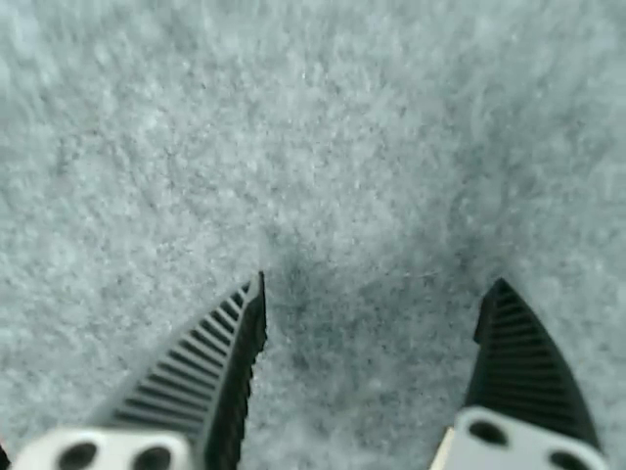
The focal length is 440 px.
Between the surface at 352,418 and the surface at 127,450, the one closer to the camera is the surface at 127,450.
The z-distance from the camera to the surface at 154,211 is 5.0 inches.
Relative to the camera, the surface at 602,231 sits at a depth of 5.3 inches.
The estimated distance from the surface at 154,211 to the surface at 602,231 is 5.2 inches.
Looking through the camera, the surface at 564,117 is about 4.9 inches away.
